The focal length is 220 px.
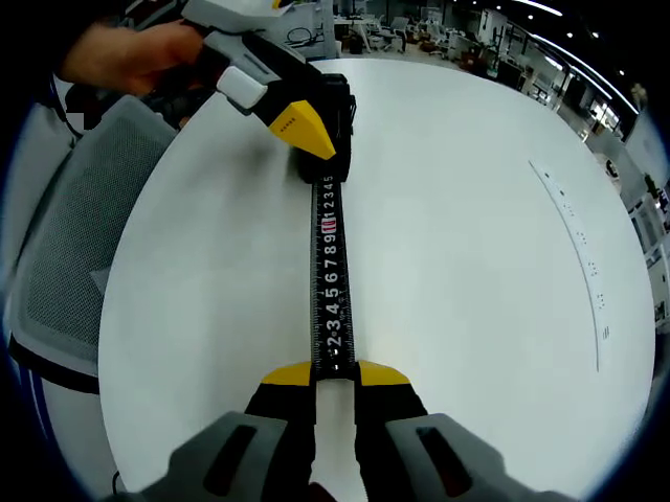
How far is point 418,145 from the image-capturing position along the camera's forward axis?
0.21 meters

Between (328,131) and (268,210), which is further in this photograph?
(268,210)

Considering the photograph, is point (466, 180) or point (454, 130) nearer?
point (466, 180)

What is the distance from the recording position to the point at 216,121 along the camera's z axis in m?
0.28

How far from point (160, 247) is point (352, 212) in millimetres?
195

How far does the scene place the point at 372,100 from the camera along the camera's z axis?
26.4 centimetres

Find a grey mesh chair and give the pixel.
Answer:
(73,241)

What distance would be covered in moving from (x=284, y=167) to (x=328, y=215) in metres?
0.10

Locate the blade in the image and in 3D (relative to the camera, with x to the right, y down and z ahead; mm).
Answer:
(332, 283), at (-4, 14, 127)

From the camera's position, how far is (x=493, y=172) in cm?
19.4

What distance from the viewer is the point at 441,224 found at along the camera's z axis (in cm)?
16.6

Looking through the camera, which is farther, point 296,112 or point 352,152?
point 352,152

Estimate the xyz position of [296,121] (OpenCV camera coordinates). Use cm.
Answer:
(-2.7, -8.7, 12.0)

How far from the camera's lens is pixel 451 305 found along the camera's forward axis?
138mm

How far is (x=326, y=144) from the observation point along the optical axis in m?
0.13

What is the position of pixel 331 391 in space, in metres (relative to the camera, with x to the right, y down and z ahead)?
(-0.005, 0.082, 0.120)

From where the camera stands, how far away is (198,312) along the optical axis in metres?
0.14

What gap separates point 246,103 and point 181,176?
0.18m

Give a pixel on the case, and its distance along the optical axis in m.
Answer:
[333, 116], 0.136 m

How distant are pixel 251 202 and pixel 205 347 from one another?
0.426ft
